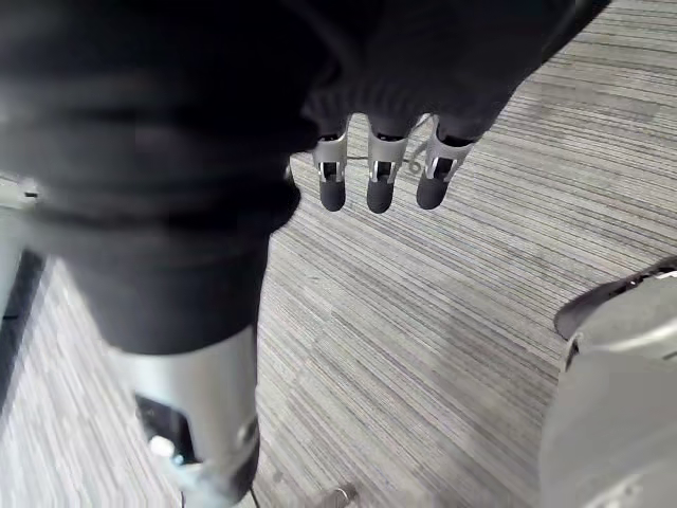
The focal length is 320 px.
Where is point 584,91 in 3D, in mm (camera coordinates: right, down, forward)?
(401, -275, 497)

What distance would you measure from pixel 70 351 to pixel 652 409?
1.639 meters

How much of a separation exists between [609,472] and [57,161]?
0.818 ft

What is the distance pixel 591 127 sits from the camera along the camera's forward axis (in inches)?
19.24

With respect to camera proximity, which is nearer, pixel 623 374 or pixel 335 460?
pixel 623 374

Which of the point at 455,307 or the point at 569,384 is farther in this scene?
the point at 455,307

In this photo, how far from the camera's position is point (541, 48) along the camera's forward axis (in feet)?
0.219

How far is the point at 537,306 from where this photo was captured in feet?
1.682

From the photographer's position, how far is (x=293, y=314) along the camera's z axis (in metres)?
0.792

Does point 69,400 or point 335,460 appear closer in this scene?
point 335,460

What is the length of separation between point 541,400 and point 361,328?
33.0 centimetres

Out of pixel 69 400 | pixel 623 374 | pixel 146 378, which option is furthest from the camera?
pixel 69 400

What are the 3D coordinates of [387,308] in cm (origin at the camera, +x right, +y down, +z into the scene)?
(12.0, 8.6, 65.5)

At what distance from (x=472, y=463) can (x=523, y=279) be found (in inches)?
12.64

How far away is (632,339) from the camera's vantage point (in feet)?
0.665

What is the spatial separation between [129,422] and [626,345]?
4.107 feet

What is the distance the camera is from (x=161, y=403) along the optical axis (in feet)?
0.232

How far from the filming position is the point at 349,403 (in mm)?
678

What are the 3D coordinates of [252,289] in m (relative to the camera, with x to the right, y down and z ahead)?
(-0.017, 0.005, 0.070)

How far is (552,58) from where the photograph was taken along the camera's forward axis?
525mm

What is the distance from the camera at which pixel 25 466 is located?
1350 millimetres

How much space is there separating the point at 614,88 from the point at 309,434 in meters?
0.845

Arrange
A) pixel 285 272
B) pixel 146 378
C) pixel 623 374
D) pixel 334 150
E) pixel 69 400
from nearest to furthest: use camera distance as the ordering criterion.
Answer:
pixel 146 378 < pixel 334 150 < pixel 623 374 < pixel 285 272 < pixel 69 400
